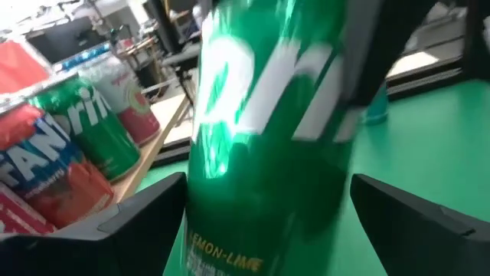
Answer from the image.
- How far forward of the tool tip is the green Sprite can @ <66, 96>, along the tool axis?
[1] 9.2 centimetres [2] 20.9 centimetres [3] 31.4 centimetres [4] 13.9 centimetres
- [4] 13.9 centimetres
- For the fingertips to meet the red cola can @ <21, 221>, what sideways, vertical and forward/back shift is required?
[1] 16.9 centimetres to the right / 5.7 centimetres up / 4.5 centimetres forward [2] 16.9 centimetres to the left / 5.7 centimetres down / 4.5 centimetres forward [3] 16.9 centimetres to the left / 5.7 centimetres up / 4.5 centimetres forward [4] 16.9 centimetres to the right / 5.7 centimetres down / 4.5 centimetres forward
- [2] 16.9 centimetres to the left / 5.7 centimetres down / 4.5 centimetres forward
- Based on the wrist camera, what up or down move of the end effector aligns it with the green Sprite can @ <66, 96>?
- 1.5 centimetres up
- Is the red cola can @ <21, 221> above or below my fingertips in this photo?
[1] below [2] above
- [1] below
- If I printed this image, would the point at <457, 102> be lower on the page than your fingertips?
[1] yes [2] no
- [2] no
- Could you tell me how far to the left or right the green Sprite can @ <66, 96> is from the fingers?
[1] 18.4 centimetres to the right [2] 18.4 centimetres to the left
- [2] 18.4 centimetres to the left
